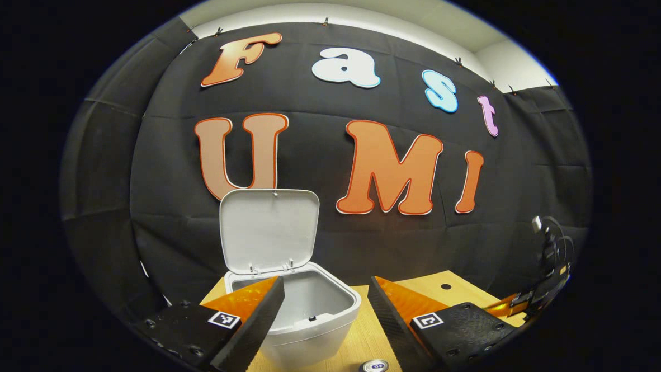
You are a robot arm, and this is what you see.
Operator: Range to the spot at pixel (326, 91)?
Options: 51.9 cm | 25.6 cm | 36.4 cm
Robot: 51.9 cm
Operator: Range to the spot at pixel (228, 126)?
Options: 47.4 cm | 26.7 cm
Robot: 47.4 cm
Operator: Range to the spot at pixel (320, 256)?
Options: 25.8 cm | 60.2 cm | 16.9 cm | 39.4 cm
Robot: 60.2 cm
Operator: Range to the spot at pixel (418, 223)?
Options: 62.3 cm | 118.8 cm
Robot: 62.3 cm
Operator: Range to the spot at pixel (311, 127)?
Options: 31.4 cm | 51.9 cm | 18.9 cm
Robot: 51.9 cm
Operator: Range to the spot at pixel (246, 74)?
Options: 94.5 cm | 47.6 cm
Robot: 47.6 cm
